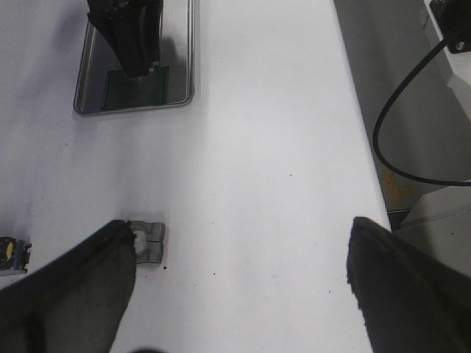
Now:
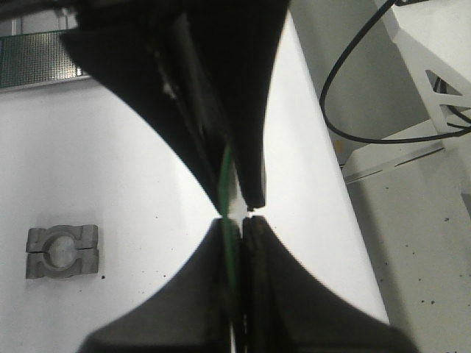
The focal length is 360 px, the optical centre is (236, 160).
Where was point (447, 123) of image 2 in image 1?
out of view
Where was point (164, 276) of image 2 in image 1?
[214, 273]
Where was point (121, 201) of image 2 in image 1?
[185, 206]
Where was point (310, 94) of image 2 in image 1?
[359, 129]
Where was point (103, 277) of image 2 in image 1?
[164, 268]
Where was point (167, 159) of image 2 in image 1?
[226, 176]
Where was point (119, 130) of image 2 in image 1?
[191, 149]
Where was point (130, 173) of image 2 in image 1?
[195, 184]
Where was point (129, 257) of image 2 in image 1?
[187, 253]
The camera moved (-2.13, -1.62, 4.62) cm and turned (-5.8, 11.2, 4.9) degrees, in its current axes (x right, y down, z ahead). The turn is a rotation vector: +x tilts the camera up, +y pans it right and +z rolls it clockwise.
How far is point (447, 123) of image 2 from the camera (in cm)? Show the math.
Same point in image 1: out of view, so can't triangulate
Depth by eye ≈ 47.3 cm
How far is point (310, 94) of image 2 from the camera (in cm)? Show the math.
Same point in image 1: (359, 129)
Lens distortion: small
With the camera's turn undone = (359, 129) rotated by (5.8, -11.2, -4.9) degrees = (281, 87)
Parallax in x = 281 - 310 = -29 px
Pixels from centre = 281 - 236 = 45 px
Depth = (focal length · move right - pixels from centre · move ahead) / parallax = (360 · (-2.13) - 45 · 4.62) / (-29) = (-766.8 - 207.9) / (-29) = -974.7 / (-29) = 33.6 cm
